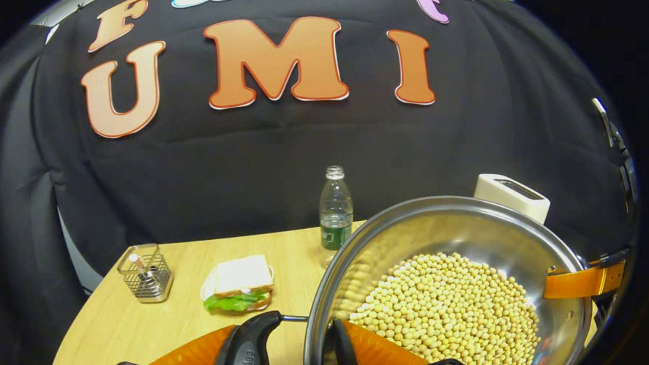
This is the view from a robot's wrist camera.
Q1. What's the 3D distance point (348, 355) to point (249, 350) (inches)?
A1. 1.9

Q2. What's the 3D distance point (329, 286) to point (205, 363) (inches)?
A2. 3.4

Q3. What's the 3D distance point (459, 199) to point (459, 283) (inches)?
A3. 3.6

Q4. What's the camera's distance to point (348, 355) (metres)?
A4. 0.082

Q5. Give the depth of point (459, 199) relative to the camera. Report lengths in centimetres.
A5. 20.5

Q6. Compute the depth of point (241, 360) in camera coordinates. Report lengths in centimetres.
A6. 7.4

